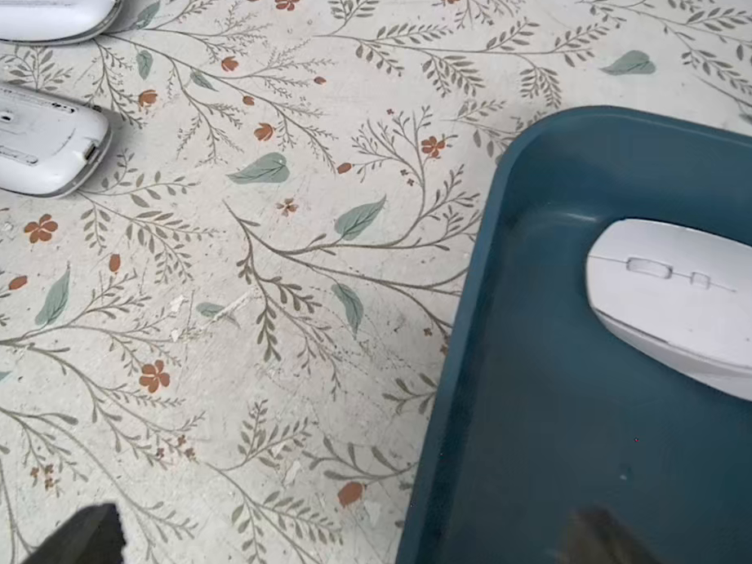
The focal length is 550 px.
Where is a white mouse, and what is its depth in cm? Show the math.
Pixel: (711, 305)
Endpoints: (679, 370), (739, 242)
Apparent size = sqrt((739 - 679)^2 + (370 - 242)^2) = 141 px
Real size: about 5.9 cm
Distance from the camera = focal length * real size / apparent size = 550 * 5.9 / 141 = 23.0 cm
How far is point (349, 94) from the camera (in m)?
0.33
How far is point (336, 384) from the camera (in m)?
0.25
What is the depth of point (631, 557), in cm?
8.2
